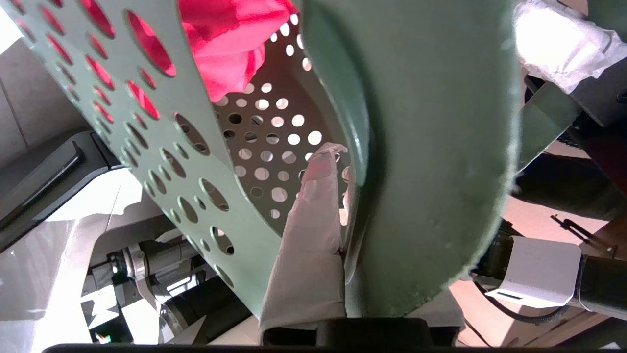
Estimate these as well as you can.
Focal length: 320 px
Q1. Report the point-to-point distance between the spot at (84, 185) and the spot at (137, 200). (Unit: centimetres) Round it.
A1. Roughly 6 cm

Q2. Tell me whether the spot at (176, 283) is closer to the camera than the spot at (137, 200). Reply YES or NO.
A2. NO

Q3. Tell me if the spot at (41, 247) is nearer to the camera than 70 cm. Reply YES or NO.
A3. YES

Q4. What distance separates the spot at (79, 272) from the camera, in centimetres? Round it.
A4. Roughly 38 cm

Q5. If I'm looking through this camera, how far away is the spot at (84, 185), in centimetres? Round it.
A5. Roughly 31 cm

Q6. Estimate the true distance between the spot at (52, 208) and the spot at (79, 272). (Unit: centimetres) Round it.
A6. Roughly 11 cm

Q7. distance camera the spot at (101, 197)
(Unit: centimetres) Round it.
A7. Roughly 33 cm

